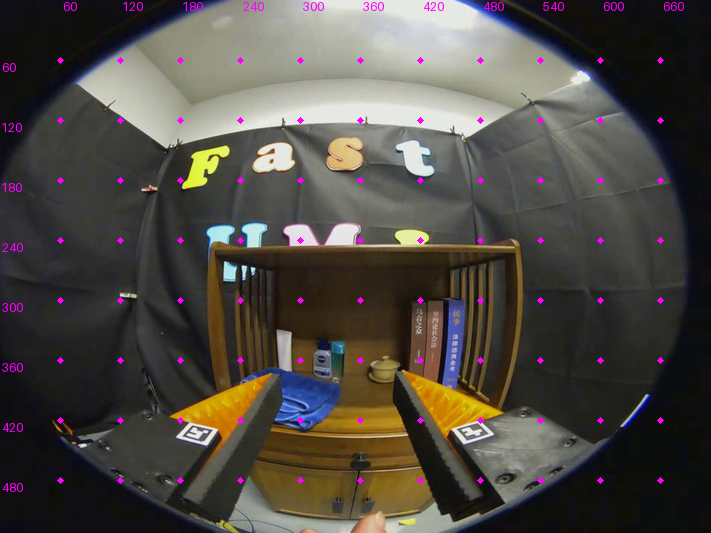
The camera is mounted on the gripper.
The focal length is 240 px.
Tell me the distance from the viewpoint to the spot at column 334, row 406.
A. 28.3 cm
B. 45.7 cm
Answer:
B. 45.7 cm
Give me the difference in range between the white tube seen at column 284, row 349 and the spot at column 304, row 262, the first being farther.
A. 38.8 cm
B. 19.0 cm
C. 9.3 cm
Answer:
C. 9.3 cm
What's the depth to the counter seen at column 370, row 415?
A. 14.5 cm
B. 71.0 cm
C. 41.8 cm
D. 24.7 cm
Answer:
C. 41.8 cm
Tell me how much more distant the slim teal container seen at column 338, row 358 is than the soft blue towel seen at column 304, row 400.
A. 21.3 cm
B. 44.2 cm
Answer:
A. 21.3 cm
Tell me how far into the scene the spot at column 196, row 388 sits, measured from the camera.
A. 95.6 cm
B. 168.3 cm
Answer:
A. 95.6 cm
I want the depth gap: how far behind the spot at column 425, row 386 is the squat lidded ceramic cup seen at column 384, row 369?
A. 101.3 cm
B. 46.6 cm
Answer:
B. 46.6 cm
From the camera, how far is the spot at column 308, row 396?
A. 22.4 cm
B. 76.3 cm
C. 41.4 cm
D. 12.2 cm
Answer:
C. 41.4 cm
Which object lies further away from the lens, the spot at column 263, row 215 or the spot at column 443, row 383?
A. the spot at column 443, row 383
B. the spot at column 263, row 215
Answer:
B. the spot at column 263, row 215
